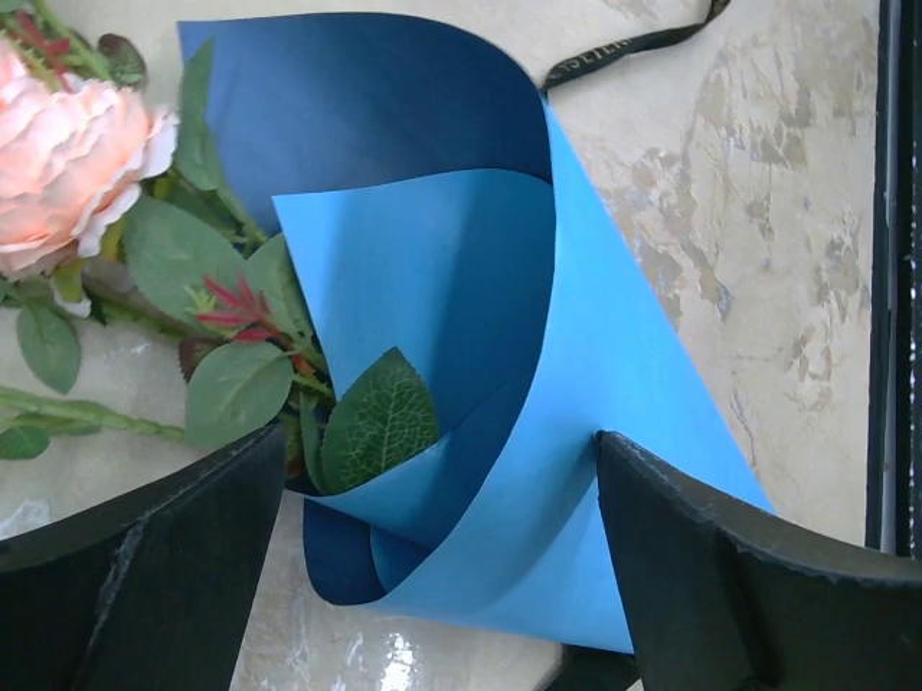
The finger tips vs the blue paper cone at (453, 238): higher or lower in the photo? lower
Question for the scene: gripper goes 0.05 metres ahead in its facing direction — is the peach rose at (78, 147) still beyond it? yes
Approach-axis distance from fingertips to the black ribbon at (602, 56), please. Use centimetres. 26.3 centimetres
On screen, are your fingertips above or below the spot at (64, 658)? above
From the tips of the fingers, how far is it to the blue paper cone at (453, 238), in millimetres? 88 millimetres
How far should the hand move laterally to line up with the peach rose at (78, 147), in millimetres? left 102 millimetres
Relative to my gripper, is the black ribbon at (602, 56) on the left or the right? right
